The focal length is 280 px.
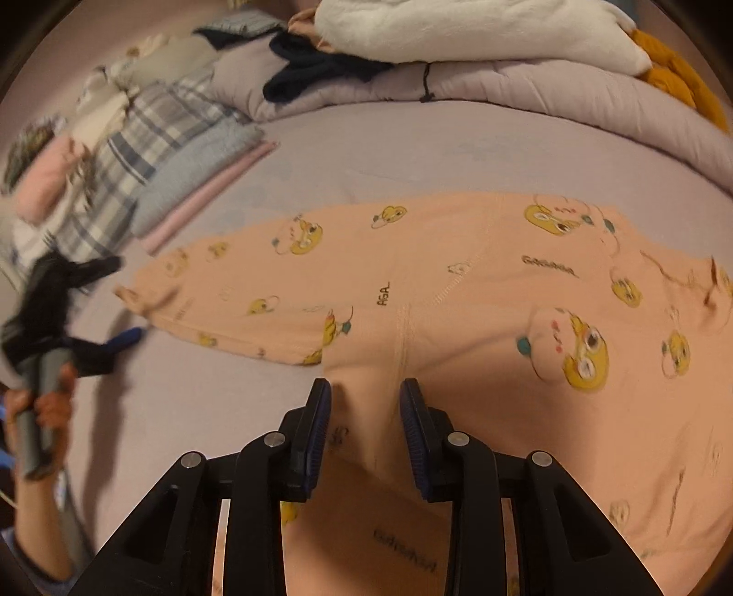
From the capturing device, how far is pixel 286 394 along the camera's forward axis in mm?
143

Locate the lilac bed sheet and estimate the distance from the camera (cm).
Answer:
(367,151), 26.7 cm

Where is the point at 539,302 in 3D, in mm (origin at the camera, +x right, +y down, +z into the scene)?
(86, -7, 122)

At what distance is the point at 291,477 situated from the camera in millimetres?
67

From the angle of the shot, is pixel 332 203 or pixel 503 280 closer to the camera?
pixel 503 280

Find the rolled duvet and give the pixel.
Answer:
(527,87)

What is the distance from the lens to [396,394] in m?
0.117

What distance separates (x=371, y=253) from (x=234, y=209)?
216 mm

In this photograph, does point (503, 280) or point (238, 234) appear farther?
point (238, 234)

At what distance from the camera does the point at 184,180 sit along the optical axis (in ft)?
1.025

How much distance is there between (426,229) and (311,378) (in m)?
0.112

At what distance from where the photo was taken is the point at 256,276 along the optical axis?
0.201 meters

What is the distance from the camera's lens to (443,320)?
0.413 feet

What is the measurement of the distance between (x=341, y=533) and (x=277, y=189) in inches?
12.20

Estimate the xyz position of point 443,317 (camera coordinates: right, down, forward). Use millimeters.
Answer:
(35, 0, 127)

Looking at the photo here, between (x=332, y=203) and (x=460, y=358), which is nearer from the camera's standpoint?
(x=460, y=358)

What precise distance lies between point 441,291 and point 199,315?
180 mm

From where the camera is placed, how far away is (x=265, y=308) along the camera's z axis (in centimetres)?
17.7

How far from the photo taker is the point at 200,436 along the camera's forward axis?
14.4 centimetres
